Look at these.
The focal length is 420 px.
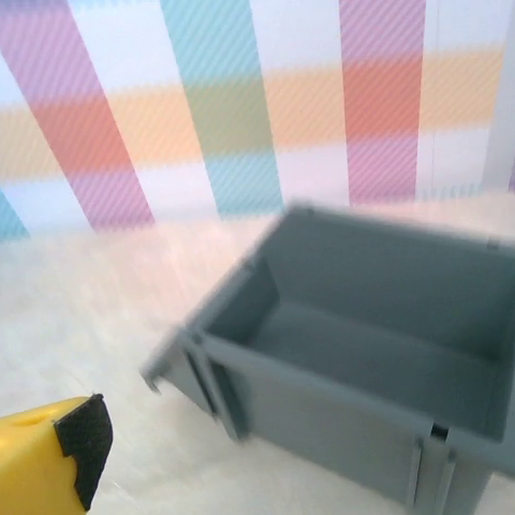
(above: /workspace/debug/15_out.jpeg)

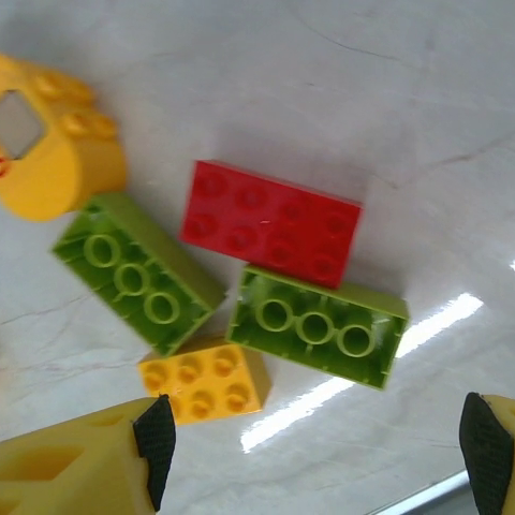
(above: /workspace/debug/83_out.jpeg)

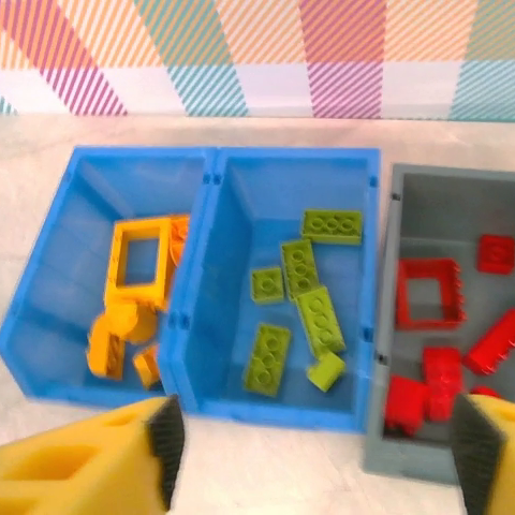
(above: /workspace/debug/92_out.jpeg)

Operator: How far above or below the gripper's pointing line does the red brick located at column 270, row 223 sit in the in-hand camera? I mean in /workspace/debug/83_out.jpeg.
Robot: up 16 mm
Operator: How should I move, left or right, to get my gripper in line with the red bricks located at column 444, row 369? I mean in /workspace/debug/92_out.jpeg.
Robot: right
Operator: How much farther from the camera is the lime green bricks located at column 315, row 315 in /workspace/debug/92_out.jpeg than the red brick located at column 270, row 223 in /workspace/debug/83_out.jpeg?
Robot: 250 mm
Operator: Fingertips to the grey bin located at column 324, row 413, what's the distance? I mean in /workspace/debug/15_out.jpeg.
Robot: around 142 mm
